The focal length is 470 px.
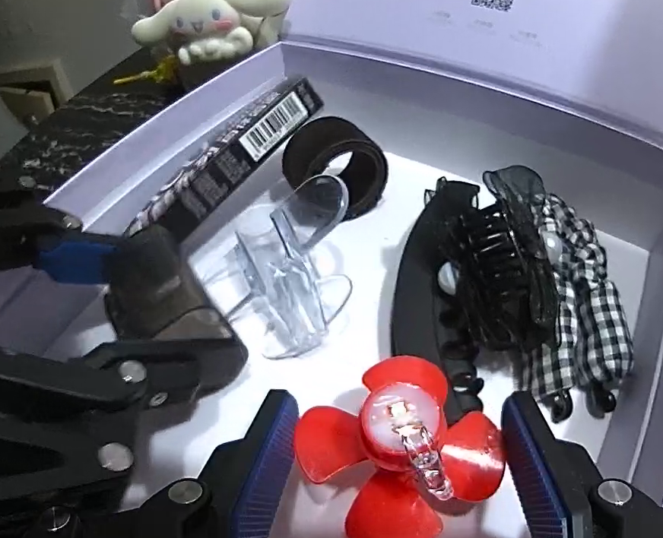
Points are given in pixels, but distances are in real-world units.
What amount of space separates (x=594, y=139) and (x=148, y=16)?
0.317 m

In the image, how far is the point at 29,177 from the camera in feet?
0.947

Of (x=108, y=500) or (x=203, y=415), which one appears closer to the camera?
(x=108, y=500)

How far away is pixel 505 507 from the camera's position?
0.125 metres

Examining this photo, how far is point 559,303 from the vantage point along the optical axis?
13.3 centimetres

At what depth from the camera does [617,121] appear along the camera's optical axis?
15.8 centimetres

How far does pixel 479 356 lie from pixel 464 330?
0.63 inches

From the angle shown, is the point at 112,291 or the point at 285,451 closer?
the point at 285,451

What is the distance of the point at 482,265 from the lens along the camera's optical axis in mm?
145

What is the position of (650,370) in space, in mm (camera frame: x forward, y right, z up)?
(120, 99, -32)

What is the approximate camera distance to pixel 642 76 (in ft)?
0.486

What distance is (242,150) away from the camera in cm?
17.9

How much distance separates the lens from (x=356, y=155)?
0.190 metres

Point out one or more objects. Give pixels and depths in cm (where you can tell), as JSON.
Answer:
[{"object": "clear clip", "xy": [288, 273]}, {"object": "brown roller", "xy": [338, 163], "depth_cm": 19.8}, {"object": "smoky translucent case", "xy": [172, 305], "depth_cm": 13.7}, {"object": "red flower-shaped clip", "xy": [404, 441], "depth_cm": 9.1}, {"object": "black printed carton", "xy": [249, 146], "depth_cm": 17.9}]

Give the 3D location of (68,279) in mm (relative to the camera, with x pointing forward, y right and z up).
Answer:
(144, -91, -3)

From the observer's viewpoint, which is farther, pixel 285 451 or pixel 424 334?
pixel 424 334

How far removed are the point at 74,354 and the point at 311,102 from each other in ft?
0.483
